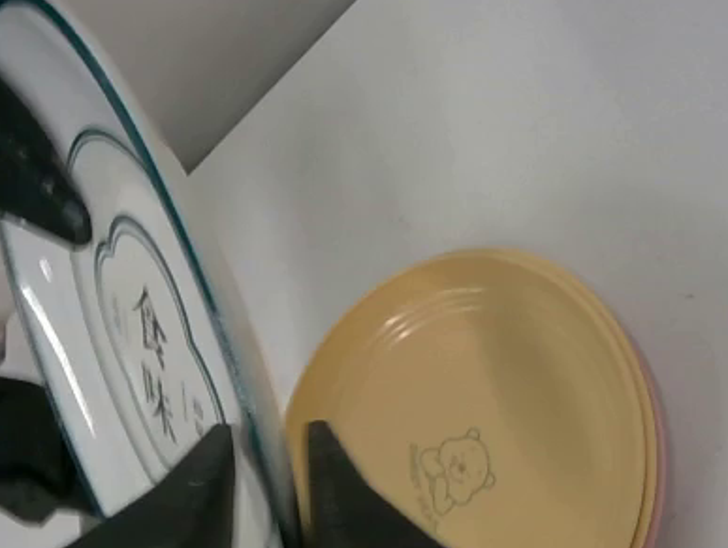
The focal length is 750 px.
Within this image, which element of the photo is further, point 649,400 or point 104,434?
point 649,400

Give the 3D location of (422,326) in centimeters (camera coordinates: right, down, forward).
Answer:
(2.9, 2.7, 38.2)

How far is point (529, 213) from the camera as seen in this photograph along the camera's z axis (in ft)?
1.293

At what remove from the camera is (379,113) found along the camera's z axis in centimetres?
50.2

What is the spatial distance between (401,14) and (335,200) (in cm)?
13.4

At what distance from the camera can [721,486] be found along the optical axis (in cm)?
29.0

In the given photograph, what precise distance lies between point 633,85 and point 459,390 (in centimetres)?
16.9

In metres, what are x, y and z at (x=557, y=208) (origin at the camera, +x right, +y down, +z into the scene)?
(0.095, -0.032, 0.383)

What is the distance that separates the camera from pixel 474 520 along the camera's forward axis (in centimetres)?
33.0

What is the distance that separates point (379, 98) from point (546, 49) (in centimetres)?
12.2

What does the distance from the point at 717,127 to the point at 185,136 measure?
19.80 inches

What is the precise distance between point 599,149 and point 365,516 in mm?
322

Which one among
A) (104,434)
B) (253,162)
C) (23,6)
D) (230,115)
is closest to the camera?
(23,6)

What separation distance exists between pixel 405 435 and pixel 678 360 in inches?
5.12

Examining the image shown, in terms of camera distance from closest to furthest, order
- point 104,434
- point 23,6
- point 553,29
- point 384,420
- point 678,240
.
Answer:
point 23,6, point 104,434, point 678,240, point 384,420, point 553,29

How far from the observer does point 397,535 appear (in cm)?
8.6

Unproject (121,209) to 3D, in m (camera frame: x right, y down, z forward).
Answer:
(-0.060, -0.016, 0.180)

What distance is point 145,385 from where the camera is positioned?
20.9 centimetres

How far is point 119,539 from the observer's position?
0.082 meters

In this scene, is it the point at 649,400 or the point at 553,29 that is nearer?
the point at 649,400

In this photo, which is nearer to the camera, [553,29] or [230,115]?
[553,29]

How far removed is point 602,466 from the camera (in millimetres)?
297

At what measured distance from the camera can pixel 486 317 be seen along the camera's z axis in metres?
0.359
